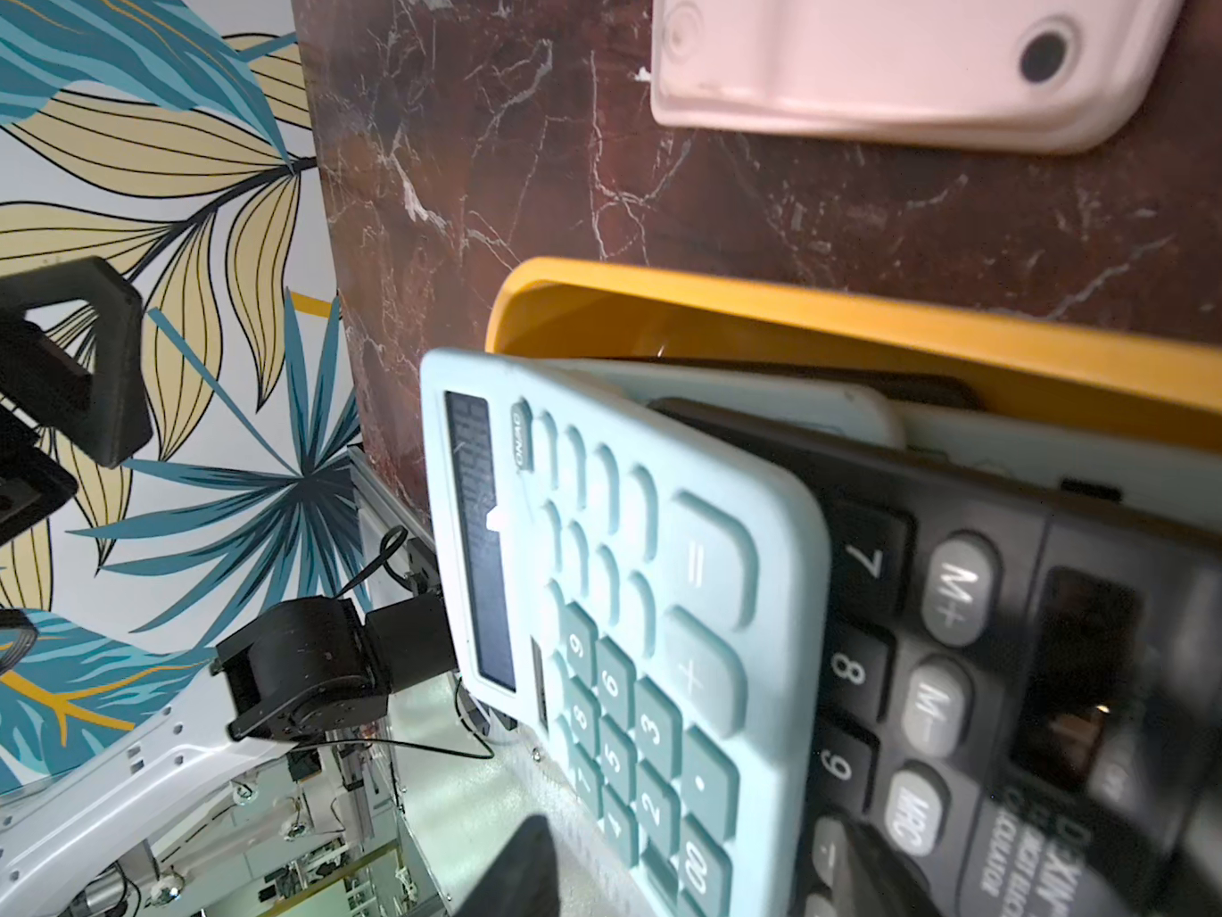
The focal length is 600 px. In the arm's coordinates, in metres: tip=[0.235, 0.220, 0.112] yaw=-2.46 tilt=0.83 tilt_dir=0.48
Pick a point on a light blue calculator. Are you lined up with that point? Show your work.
Light blue calculator: pixel (630, 551)
Going straight down, the gripper lands at: (759, 801)
Gap right in the image ≈ -0.035 m
Gap up in the image ≈ 0.033 m
Image right, in the arm's axes = (cos(yaw), sin(yaw)) = (cos(-2.46), sin(-2.46)) = (-0.777, -0.630)
Image up, in the arm's axes = (-sin(yaw), cos(yaw)) = (0.630, -0.777)
Move = gap right × image right + gap up × image up = -0.035 × (-0.777, -0.630) + 0.033 × (0.630, -0.777) = (0.048, -0.004) m
New position = tip + move = (0.235, 0.220) + (0.048, -0.004) = (0.283, 0.216) m
Distance to move = √(0.048² + (-0.004)²) = 0.048 m
Lined up (within 0.02 m)? 0.048 ≥ 0.02, so no
